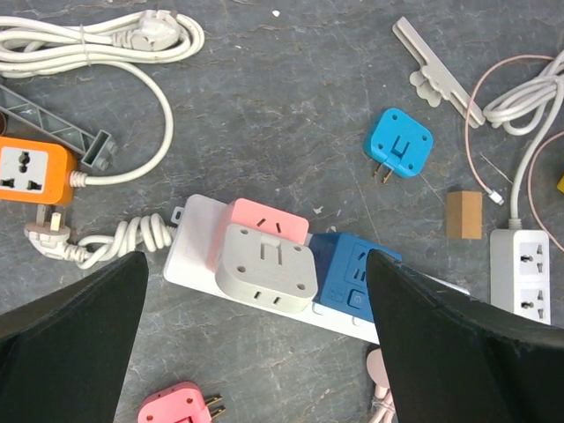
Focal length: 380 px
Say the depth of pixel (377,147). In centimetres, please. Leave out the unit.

39

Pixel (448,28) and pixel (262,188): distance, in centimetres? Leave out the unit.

29

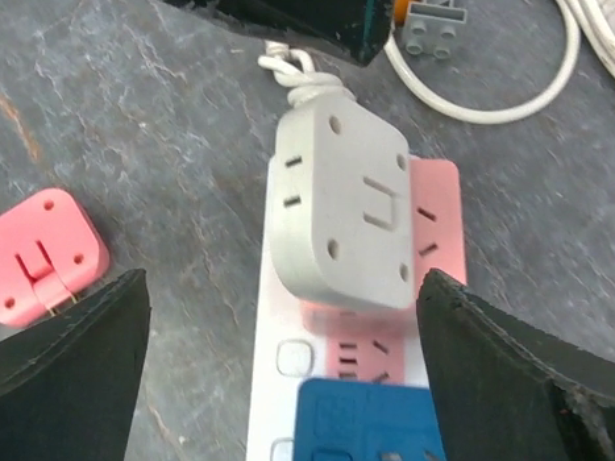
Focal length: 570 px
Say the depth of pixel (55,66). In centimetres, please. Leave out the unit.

34

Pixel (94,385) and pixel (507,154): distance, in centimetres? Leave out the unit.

27

